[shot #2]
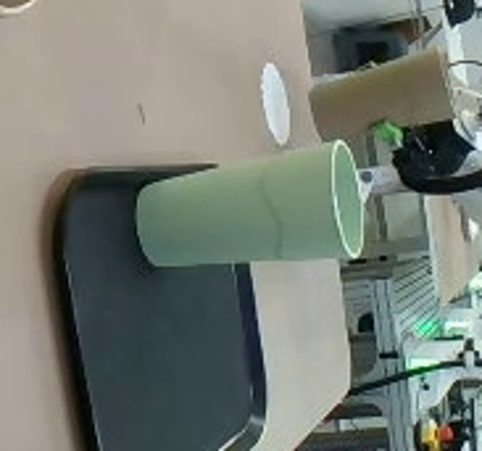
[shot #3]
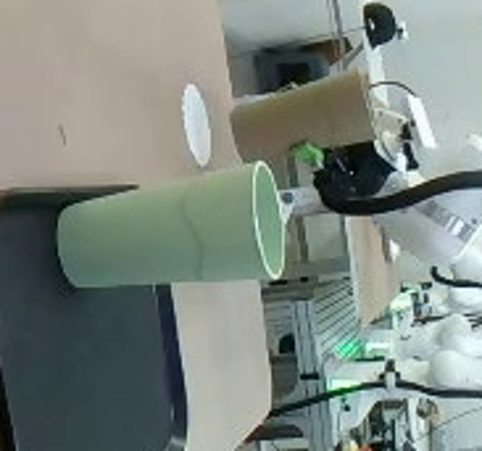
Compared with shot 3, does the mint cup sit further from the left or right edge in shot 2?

left

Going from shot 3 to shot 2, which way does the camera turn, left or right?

left

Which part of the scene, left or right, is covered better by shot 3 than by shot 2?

right

